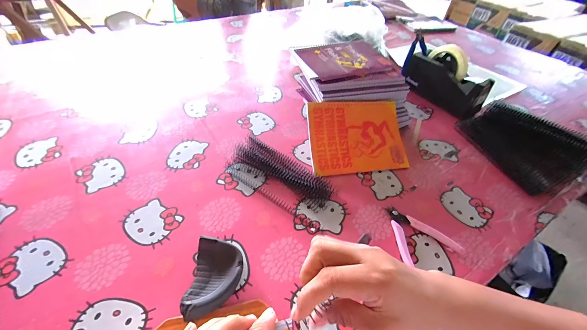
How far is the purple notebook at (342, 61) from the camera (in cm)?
58.6
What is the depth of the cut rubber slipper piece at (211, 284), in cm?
33.4
